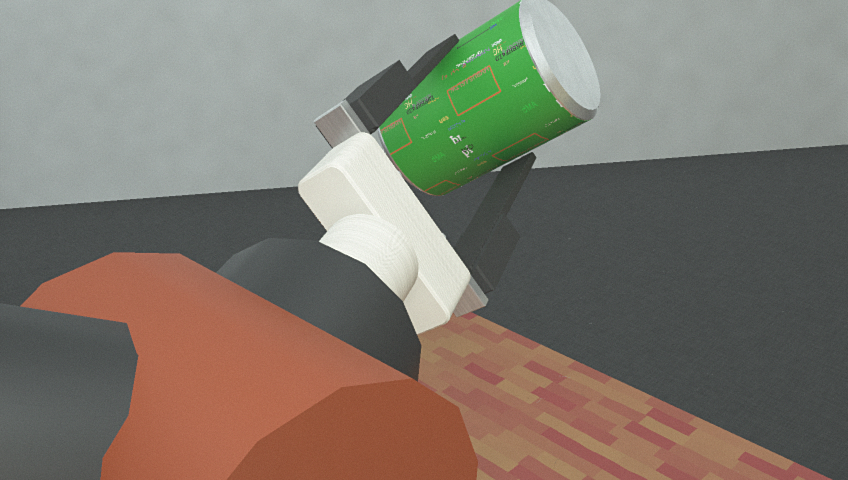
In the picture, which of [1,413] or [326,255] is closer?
[1,413]

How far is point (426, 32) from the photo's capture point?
2.530 m

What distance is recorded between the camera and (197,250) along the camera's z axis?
242.9cm

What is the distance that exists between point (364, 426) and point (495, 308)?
1.807m

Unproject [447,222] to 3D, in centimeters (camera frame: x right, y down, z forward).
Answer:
(6.6, -4.9, 243.1)

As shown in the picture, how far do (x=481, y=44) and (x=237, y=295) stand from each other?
9.65 inches

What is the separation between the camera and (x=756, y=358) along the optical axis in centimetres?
173.9

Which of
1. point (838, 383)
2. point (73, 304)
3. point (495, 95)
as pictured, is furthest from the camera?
point (838, 383)

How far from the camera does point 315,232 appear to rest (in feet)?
8.063

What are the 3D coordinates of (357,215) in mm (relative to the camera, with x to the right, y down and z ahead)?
(-26, -10, 342)

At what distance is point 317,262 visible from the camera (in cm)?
27.9

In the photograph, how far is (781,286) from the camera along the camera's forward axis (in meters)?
1.967

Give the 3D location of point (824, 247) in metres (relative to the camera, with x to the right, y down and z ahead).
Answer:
(0.975, 0.018, 2.103)

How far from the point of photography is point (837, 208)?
7.466ft

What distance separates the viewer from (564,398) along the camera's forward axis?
547 mm

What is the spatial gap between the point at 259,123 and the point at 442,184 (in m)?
2.268

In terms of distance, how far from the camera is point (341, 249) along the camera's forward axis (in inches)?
12.59

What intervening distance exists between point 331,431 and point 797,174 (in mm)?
2544

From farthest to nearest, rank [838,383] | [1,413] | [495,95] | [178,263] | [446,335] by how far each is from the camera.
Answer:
[838,383]
[446,335]
[495,95]
[178,263]
[1,413]

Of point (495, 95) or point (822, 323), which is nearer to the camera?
point (495, 95)

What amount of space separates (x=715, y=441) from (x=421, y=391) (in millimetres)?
335

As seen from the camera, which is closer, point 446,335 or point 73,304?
point 73,304

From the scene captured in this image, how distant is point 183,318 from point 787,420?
1.548 m
